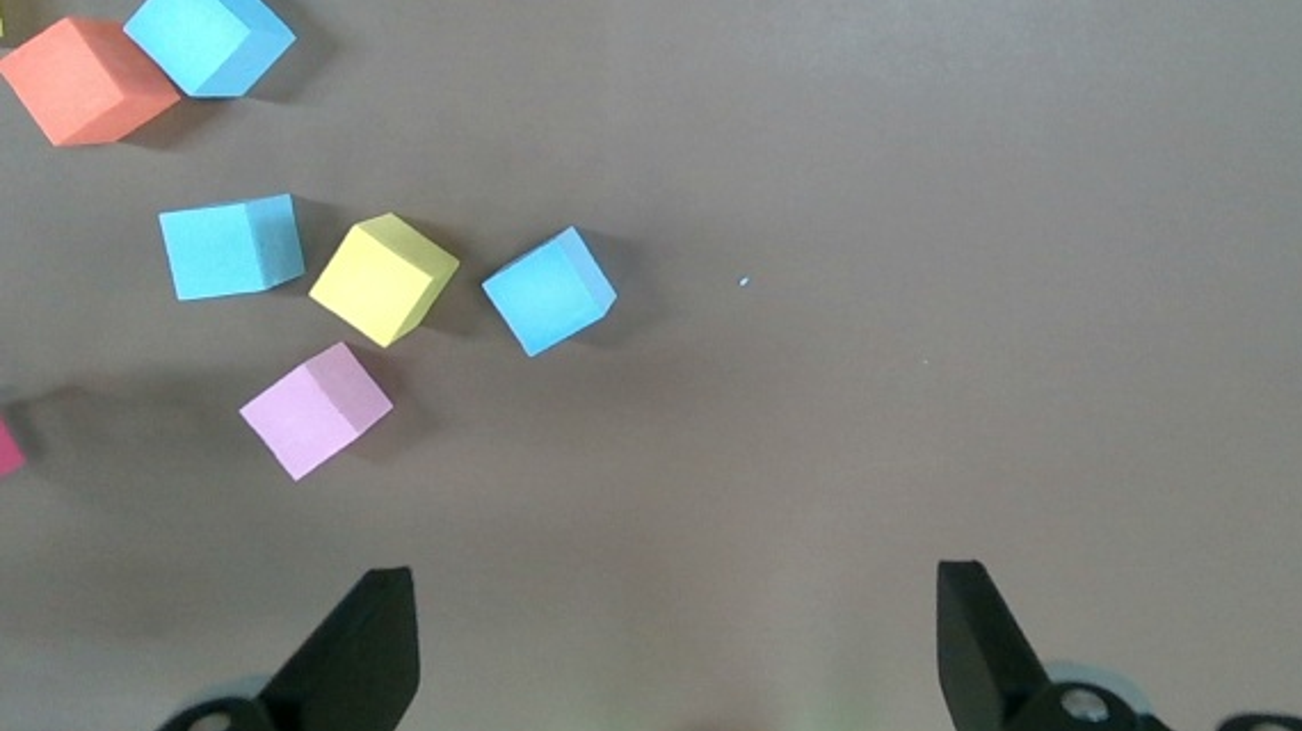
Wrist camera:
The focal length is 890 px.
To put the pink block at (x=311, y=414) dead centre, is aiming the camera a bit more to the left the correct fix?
Yes
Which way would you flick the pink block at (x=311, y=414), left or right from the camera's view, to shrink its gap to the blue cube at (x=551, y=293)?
Right
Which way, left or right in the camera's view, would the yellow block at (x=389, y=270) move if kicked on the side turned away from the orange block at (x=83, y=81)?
Left
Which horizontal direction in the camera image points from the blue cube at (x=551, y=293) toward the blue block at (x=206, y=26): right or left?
Left
